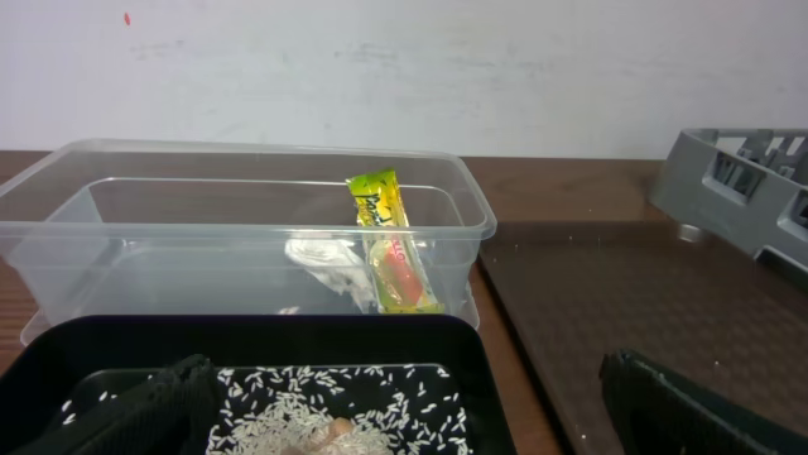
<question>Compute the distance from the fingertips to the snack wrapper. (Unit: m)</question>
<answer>0.196 m.</answer>
